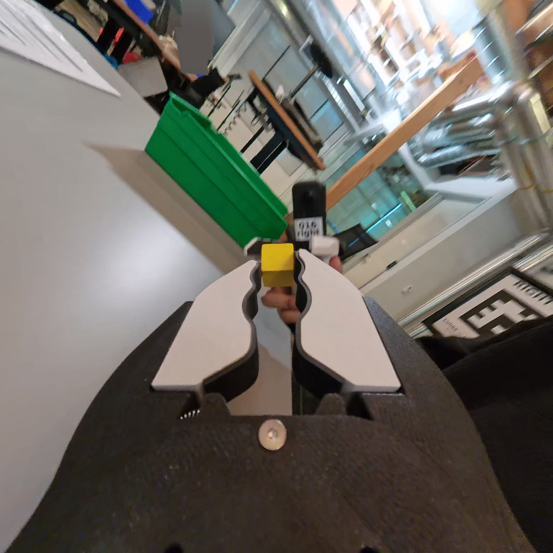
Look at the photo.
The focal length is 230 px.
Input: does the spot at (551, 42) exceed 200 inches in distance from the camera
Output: nope
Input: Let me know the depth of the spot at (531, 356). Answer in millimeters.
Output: 269
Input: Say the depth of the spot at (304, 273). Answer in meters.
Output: 0.109
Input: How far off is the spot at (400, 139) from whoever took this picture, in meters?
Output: 2.559
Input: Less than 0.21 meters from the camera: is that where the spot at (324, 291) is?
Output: yep
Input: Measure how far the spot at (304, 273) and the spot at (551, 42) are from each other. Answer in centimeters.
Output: 366.3
